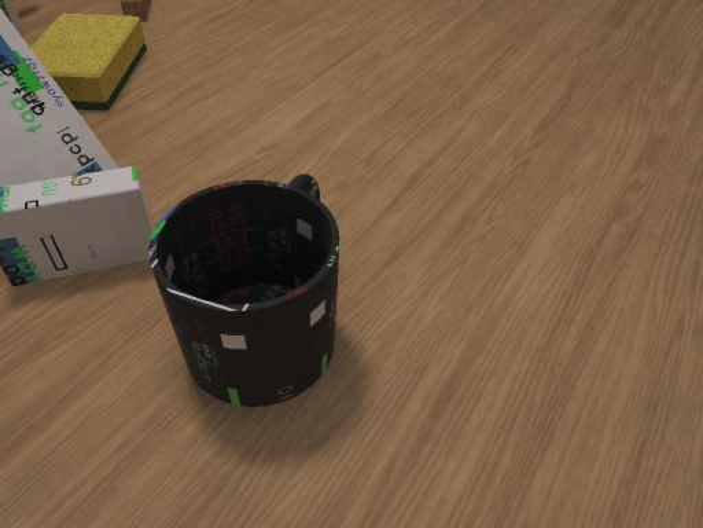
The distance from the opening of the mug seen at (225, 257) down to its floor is 67 mm.
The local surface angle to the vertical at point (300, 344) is 1°.
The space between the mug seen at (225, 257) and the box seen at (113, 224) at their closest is 47 mm.
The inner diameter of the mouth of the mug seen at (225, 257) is 72 mm.
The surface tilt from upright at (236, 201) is 1°.
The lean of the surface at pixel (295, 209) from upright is 1°.
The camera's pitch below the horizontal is 46°.
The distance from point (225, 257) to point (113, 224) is 66 mm.
